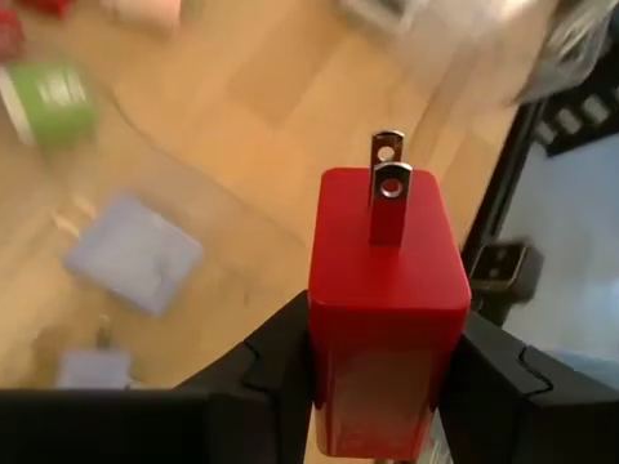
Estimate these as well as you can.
Say the depth of the lilac block at (136, 251). Tell me briefly.
Answer:
Roughly 222 mm from the viewpoint.
Camera-to-red plug block at (384, 271) range? Tell me briefly.
Answer:
About 75 mm.
So how far away from us is the spot at pixel (319, 137) in this picture? Tell me briefly.
Answer:
It's about 320 mm away.
Work out how far the spot at pixel (435, 66) is from the camera's viewpoint. Tell me briefly.
Answer:
Roughly 390 mm from the viewpoint.
